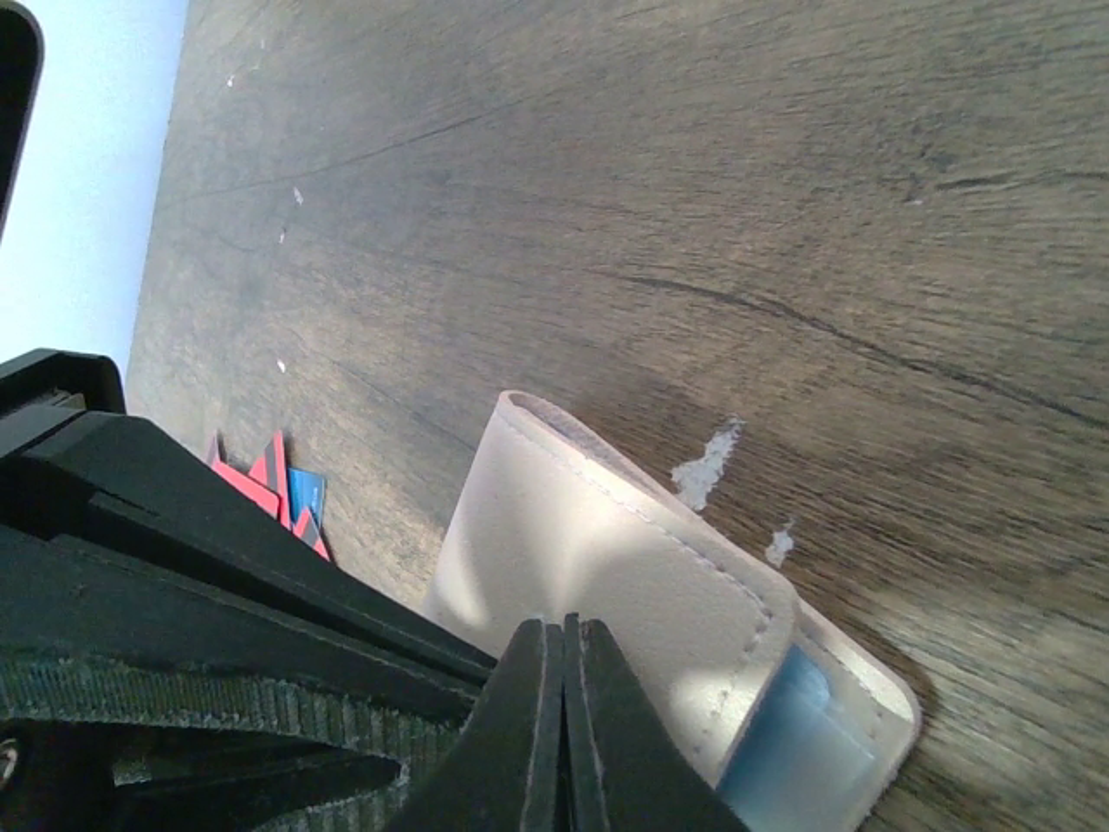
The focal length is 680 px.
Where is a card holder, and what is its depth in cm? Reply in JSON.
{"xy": [775, 706], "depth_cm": 8.6}
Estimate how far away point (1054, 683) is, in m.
0.069
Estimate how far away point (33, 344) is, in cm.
58.8
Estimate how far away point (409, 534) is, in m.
0.174
